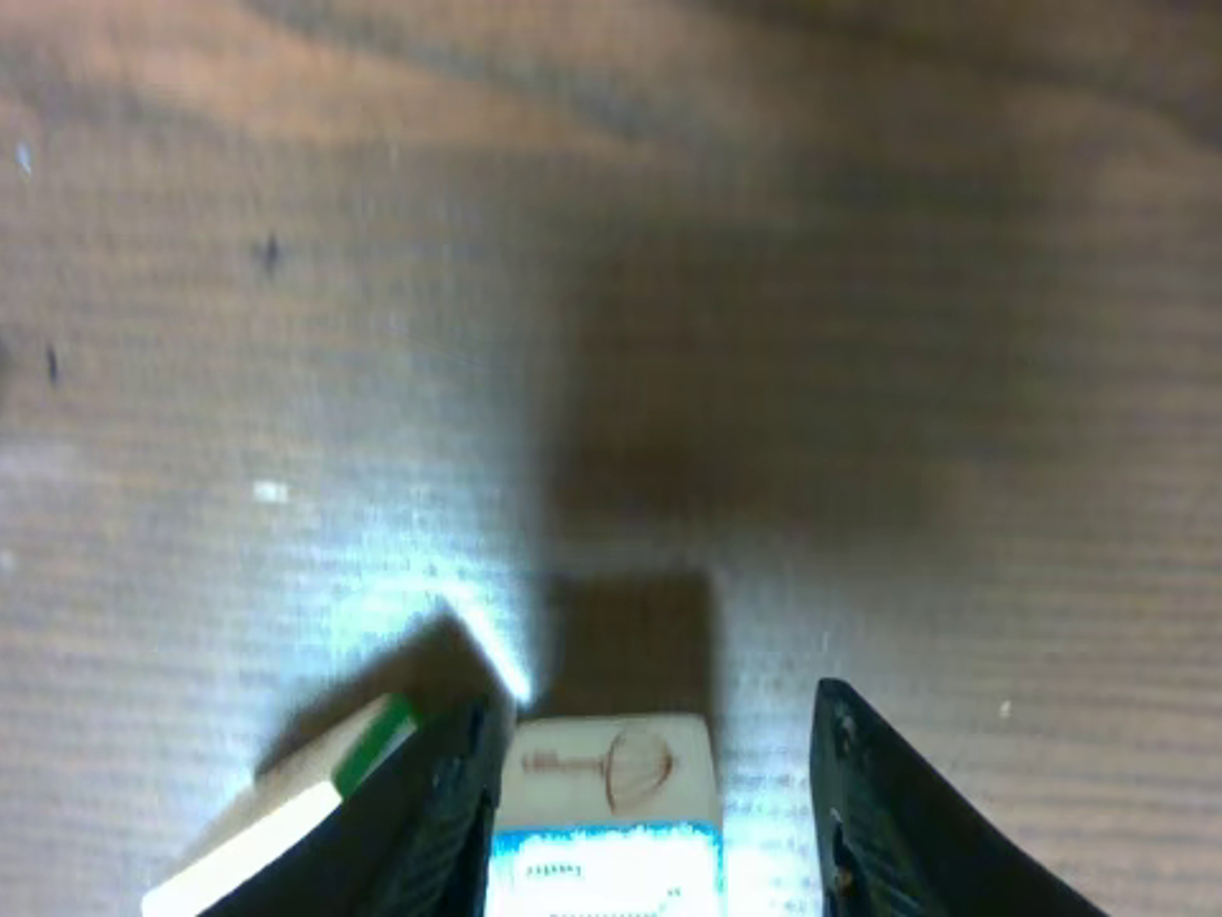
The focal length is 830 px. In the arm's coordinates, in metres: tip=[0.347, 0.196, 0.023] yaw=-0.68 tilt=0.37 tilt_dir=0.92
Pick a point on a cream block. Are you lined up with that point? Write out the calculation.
Cream block: pixel (609, 808)
Going straight down, the gripper lands at: (641, 669)
Offset right in the picture: about -0.003 m
Offset up in the picture: about -0.009 m
Picture right, in the arm's axes = (cos(yaw), sin(yaw)) = (cos(-0.68), sin(-0.68)) = (0.778, -0.629)
Picture up, in the arm's axes = (-sin(yaw), cos(yaw)) = (0.629, 0.778)
Move = offset right * picture right + offset up * picture up = -0.003 * (0.778, -0.629) + (-0.009) * (0.629, 0.778) = (-0.008, -0.005) m
Target = tip + move = (0.347, 0.196) + (-0.008, -0.005) = (0.339, 0.191) m
Distance to move = sqrt((-0.008)^2 + (-0.005)^2) = 0.009 m
Lined up (within 0.02 m)? 0.009 < 0.02, so yes
